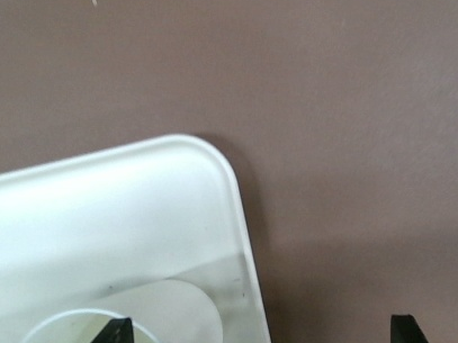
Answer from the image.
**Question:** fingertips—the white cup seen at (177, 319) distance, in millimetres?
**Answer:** 53 millimetres

